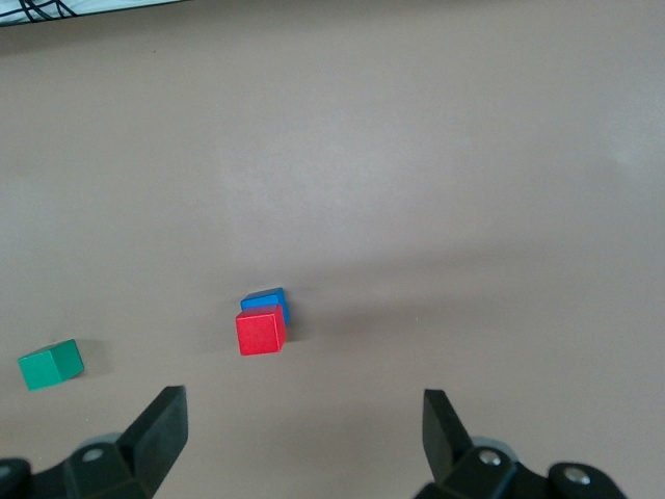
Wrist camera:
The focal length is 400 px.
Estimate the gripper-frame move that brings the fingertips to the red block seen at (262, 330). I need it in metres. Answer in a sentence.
In the end effector's own frame, reaching the red block seen at (262, 330) takes a move of 0.073 m to the left, 0.070 m down and 0.310 m forward.
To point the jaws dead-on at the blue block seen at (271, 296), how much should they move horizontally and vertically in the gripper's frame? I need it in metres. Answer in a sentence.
In the gripper's own frame, pointing the fingers straight at the blue block seen at (271, 296) calls for a shift of 0.069 m to the left and 0.042 m down.
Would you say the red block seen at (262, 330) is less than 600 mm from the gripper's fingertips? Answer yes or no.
yes
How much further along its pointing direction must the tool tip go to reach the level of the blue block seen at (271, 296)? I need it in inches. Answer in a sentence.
Measured along the approach axis, the fingertips are short of the blue block seen at (271, 296) by 14.3 in.
